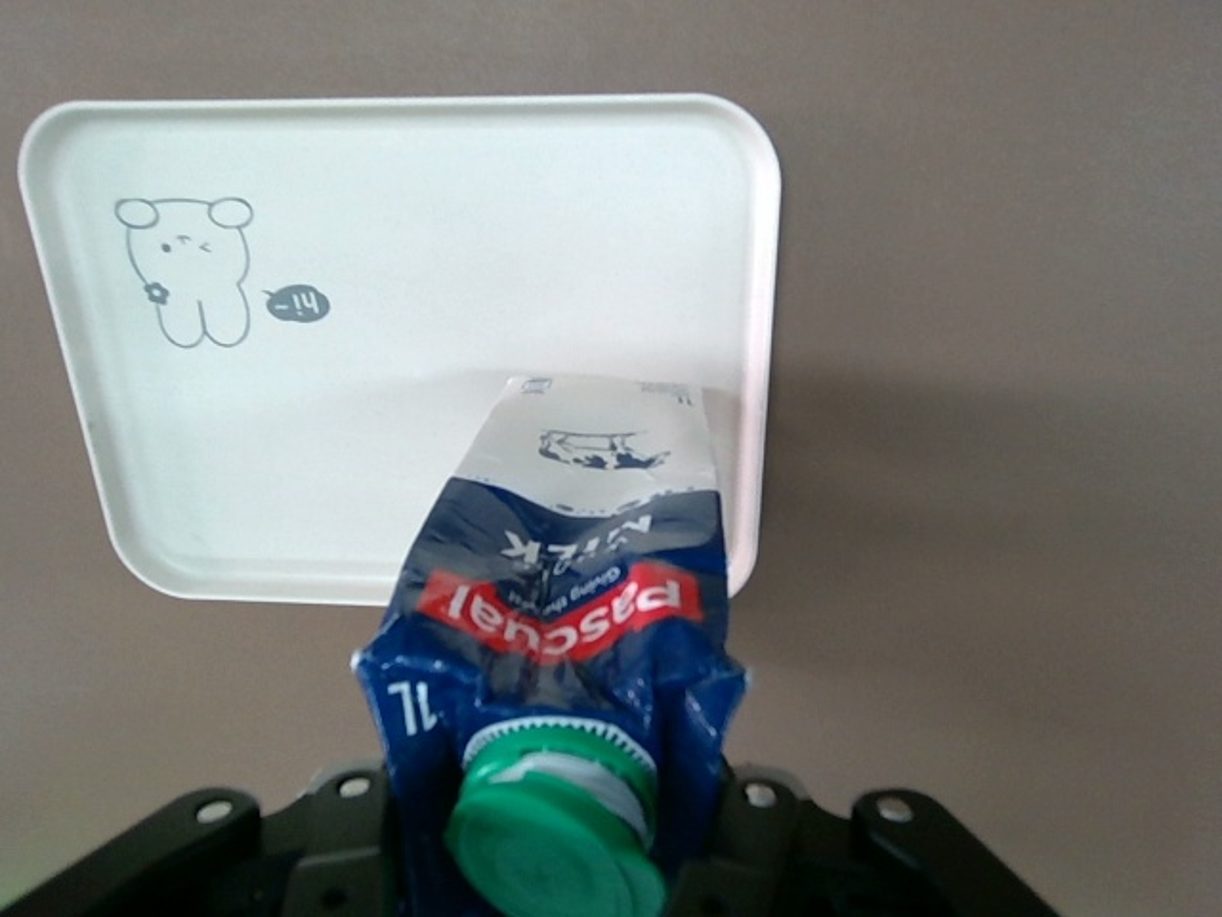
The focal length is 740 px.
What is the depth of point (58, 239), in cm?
31.5
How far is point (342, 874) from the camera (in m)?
0.091
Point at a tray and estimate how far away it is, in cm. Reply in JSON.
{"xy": [302, 291], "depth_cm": 31.9}
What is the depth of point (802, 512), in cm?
34.0
